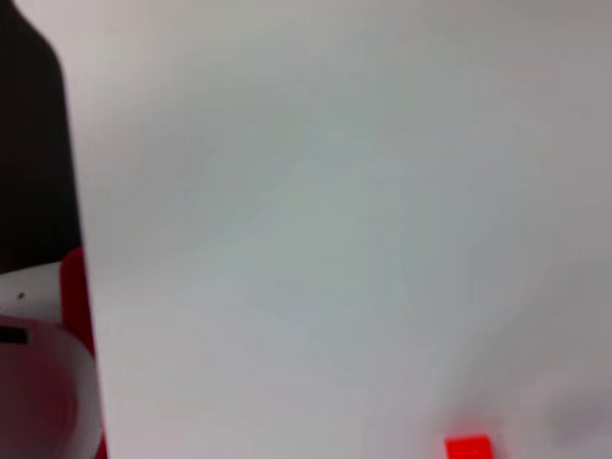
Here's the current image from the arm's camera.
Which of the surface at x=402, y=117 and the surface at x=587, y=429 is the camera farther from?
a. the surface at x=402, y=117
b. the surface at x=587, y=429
a. the surface at x=402, y=117
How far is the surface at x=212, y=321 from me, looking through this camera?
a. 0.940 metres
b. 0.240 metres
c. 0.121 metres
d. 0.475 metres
b. 0.240 metres
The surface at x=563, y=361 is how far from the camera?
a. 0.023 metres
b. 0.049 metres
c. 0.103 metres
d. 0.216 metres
d. 0.216 metres
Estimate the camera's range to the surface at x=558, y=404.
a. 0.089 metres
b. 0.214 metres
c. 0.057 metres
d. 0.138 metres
b. 0.214 metres
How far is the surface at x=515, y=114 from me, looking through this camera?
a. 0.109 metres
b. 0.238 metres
b. 0.238 metres
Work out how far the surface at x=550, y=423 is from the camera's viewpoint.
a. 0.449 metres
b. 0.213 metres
b. 0.213 metres
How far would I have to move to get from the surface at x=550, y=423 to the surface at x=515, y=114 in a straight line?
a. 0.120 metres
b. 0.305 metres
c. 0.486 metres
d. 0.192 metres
a. 0.120 metres
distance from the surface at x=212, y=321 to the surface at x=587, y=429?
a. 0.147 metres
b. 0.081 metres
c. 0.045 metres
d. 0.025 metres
a. 0.147 metres
